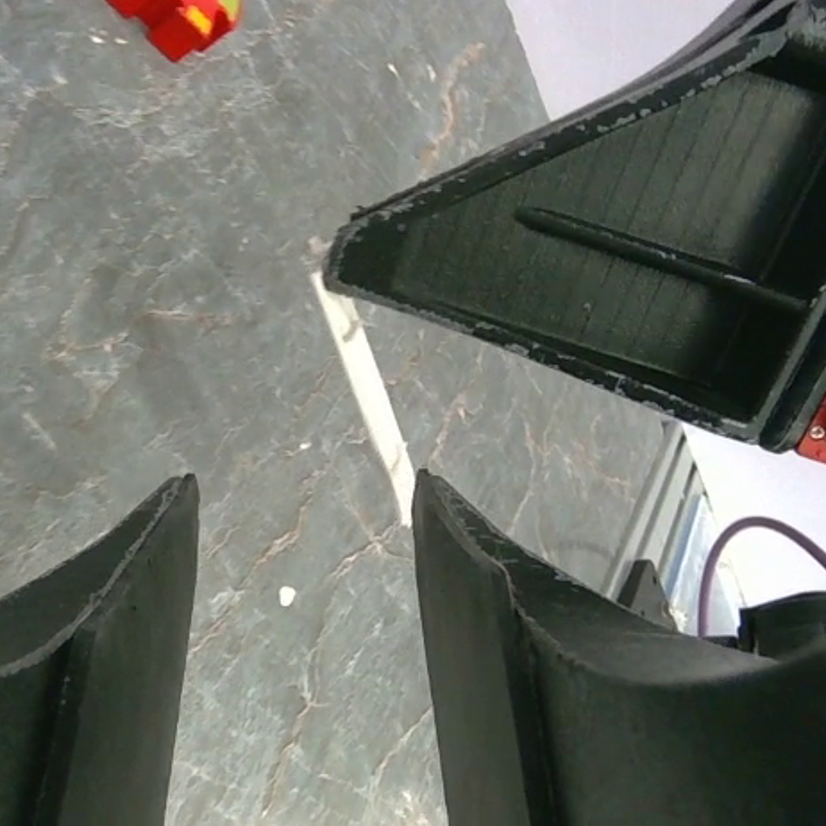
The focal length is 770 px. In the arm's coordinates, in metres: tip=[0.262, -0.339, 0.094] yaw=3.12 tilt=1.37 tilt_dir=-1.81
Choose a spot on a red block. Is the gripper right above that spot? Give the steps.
Red block: at (181, 13)
Going straight down, the gripper lands at: (67, 556)
Offset right in the picture ≈ 0.003 m
Offset up in the picture ≈ 0.180 m
Picture right, in the arm's axes = (cos(yaw), sin(yaw)) = (cos(3.12), sin(3.12)) = (-1.000, 0.022)
Picture up, in the arm's axes = (-sin(yaw), cos(yaw)) = (-0.022, -1.000)
Move = offset right × picture right + offset up × picture up = 0.003 × (-1.000, 0.022) + 0.180 × (-0.022, -1.000) = (-0.007, -0.180) m
New position = tip + move = (0.262, -0.339) + (-0.007, -0.180) = (0.255, -0.519) m
Distance to move = √((-0.007)² + (-0.180)²) = 0.180 m
Lined up (within 0.02 m)? 0.180 ≥ 0.02, so no
